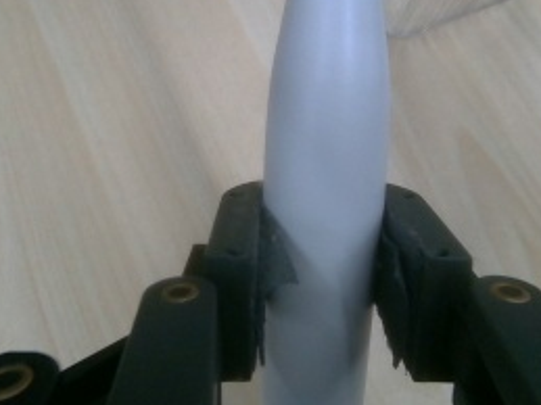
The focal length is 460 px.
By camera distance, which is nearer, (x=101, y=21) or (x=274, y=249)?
(x=274, y=249)

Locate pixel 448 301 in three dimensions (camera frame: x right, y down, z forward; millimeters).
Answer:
(29, 16, 74)

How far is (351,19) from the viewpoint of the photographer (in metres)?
0.079

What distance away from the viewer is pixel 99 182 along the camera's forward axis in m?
0.180

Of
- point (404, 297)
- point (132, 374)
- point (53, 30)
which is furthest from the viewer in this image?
point (53, 30)

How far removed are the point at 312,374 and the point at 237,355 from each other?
1.00 inches

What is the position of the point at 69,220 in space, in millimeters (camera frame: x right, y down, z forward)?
(-77, 7, 176)

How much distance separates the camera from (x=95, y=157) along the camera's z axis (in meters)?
0.182

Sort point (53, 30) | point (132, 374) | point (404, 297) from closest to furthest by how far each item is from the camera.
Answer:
point (132, 374)
point (404, 297)
point (53, 30)

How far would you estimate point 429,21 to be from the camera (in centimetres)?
20.1

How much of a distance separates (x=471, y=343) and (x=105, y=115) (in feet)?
0.537

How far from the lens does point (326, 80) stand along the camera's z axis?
8.0 centimetres

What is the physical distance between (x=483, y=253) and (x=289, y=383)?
0.122 meters

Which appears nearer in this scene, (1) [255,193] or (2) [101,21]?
(1) [255,193]

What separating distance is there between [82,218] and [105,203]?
1.0 cm

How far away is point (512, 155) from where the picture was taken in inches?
7.74

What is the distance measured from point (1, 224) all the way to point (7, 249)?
0.010m

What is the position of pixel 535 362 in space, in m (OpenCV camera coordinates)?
(0.033, 0.020, 0.056)

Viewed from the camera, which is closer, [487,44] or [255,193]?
[255,193]

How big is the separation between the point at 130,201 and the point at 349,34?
125 millimetres

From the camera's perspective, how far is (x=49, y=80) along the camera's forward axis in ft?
0.620

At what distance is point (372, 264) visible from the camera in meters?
0.092

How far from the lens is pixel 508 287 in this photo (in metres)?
0.071
